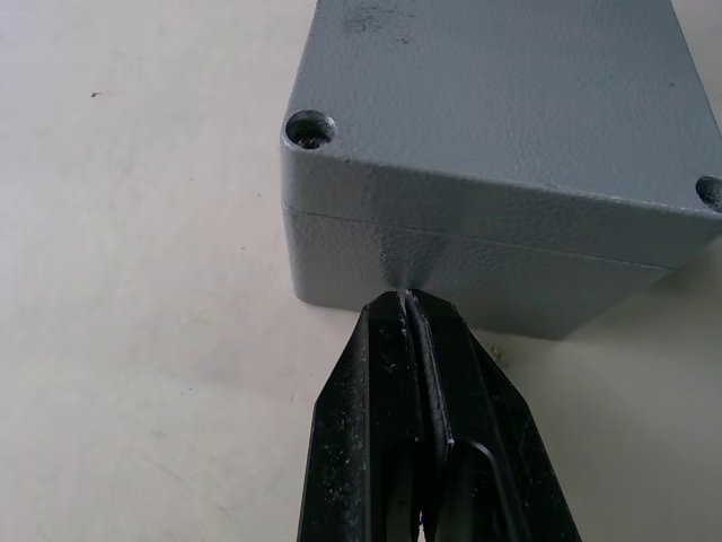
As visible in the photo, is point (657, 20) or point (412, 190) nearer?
point (412, 190)

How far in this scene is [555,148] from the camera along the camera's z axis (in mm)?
71

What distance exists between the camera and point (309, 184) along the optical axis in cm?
7.1

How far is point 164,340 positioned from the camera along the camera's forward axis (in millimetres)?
108

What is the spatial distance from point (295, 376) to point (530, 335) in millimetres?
59

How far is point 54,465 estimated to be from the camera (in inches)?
3.73

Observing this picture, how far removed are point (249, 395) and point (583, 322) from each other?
3.09 inches

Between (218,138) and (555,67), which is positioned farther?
(218,138)

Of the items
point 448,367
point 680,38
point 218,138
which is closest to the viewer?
point 448,367

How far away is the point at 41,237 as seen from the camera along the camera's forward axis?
117mm

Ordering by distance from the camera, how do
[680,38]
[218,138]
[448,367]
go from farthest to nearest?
[218,138]
[680,38]
[448,367]

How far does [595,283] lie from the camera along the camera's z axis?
88 millimetres

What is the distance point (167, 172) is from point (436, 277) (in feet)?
0.289

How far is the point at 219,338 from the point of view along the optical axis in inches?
4.32

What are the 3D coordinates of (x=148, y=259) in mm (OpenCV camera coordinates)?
(-57, -3, 117)

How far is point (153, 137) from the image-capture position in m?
0.136

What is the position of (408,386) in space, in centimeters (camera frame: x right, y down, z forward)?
(0.7, 1.7, 6.5)

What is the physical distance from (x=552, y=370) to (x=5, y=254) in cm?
14.4

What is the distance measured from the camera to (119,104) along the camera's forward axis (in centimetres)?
14.1

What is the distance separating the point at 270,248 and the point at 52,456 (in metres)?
0.068

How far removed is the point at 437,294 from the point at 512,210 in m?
0.028

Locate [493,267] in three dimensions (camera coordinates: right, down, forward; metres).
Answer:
(0.026, -0.001, 0.086)

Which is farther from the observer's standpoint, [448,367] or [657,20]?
[657,20]
